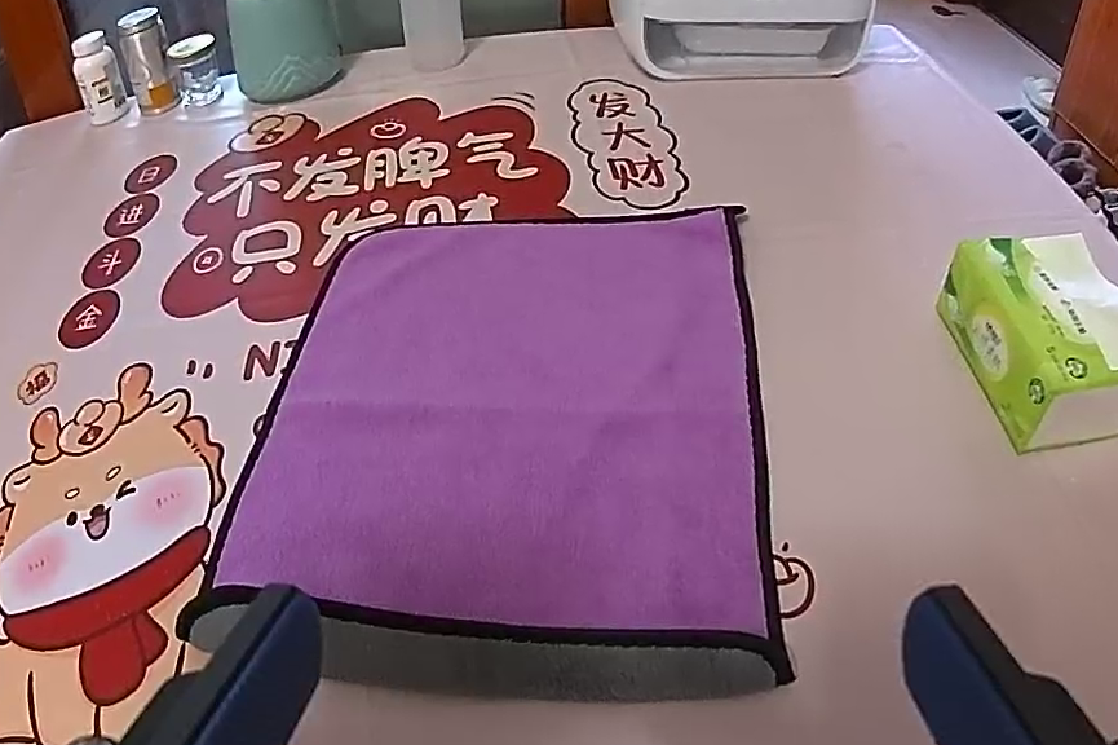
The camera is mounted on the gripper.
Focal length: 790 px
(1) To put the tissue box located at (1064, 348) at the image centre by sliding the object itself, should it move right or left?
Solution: left
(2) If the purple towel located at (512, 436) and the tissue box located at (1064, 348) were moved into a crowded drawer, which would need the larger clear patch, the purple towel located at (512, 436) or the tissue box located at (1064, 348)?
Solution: the purple towel
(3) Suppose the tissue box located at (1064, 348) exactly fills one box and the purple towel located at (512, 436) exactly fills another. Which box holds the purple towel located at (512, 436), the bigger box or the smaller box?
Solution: the bigger box
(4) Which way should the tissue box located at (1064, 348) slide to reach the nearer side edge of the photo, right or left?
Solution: right
